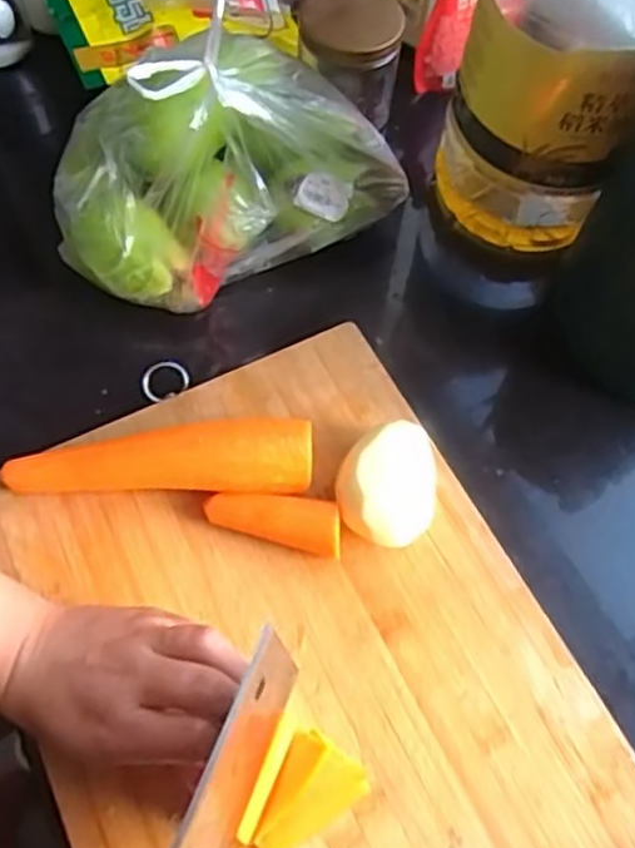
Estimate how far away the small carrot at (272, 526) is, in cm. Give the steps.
Edges: (204, 503), (340, 533)
Actual size ≈ 8.2 cm
Size in pixels = √((340 - 204)² + (533 - 503)²) = 139 px
Focal length ≈ 770 px
Distance from the camera = focal length × actual size / size in pixels = 770 × 8.2 / 139 = 45.4 cm
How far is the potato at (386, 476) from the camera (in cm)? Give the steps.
Edges: (394, 420), (394, 548)
Actual size ≈ 7.7 cm
Size in pixels = 548 - 420 = 128 px
Distance from the camera = focal length × actual size / size in pixels = 770 × 7.7 / 128 = 46.3 cm
